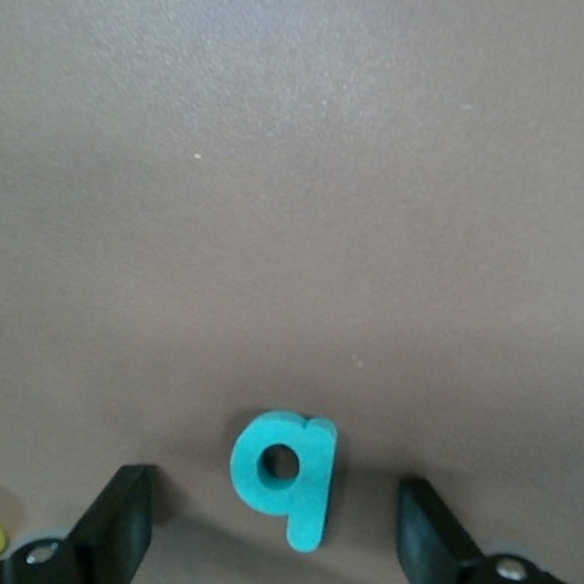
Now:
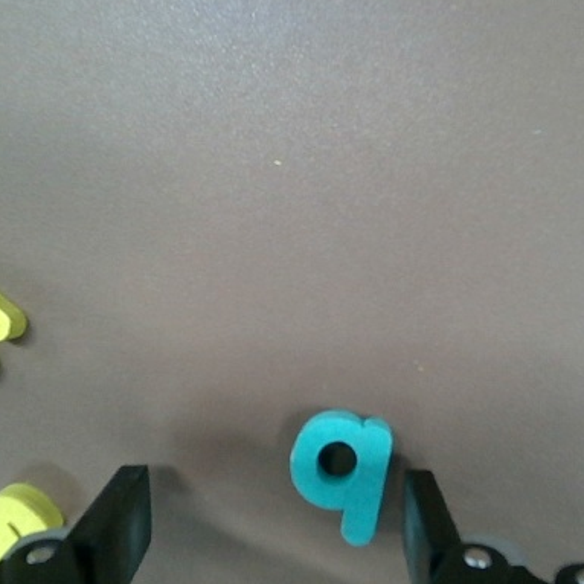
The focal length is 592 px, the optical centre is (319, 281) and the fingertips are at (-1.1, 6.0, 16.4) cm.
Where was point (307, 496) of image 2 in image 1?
[250, 502]
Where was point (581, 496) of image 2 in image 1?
[537, 489]
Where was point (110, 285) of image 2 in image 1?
[35, 294]
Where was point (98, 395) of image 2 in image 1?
[31, 408]
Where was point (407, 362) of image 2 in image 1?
[346, 357]
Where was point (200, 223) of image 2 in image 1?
[123, 224]
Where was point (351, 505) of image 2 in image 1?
[296, 510]
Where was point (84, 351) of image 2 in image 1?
[14, 363]
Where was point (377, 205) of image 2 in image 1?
[304, 194]
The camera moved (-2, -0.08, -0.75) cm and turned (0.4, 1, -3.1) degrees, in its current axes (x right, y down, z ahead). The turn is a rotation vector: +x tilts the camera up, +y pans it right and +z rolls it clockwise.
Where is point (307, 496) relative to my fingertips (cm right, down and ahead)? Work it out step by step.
Match in image 1: (250, 502)
Lens distortion: small
With the camera's turn undone = (250, 502) rotated by (-0.4, -1, 3.1) degrees = (227, 503)
Parallax in x = 227 - 307 = -80 px
Pixels from centre = 227 - 319 = -92 px
Depth = (focal length * move right - pixels from centre * move ahead) / parallax = (592 * (-2) - (-92) * (-0.75)) / (-80) = (-1184 - 69) / (-80) = -1253 / (-80) = 15.7 cm
Right of the camera = (x - centre x) * depth / focal length = (307 - 319) * 15.7 / 592 = -0.3 cm
Down from the camera = (y - centre y) * depth / focal length = (496 - 281) * 15.7 / 592 = 5.7 cm
Offset = (right, down, depth) - fingertips = (-0.3, 5.7, 15.7) - (-1.1, 6.0, 16.4) = (0.8, -0.3, -0.7) cm
Would the fingertips close on that exact spot? yes
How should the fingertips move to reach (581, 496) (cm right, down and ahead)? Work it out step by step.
Match in image 1: (537, 489)
Lens distortion: small
With the camera's turn undone = (537, 489) rotated by (-0.4, -1, 3.1) degrees = (514, 504)
Parallax in x = 514 - 581 = -67 px
Pixels from centre = 514 - 319 = 195 px
Depth = (focal length * move right - pixels from centre * move ahead) / parallax = (592 * (-2) - 195 * (-0.75)) / (-67) = (-1184 - (-146.25)) / (-67) = -1037.75 / (-67) = 15.5 cm
Right of the camera = (x - centre x) * depth / focal length = (581 - 319) * 15.5 / 592 = 6.9 cm
Down from the camera = (y - centre y) * depth / focal length = (496 - 281) * 15.5 / 592 = 5.6 cm
Offset = (right, down, depth) - fingertips = (6.9, 5.6, 15.5) - (-1.1, 6.0, 16.4) = (8.0, -0.4, -0.9) cm
Would the fingertips close on that exact spot? no
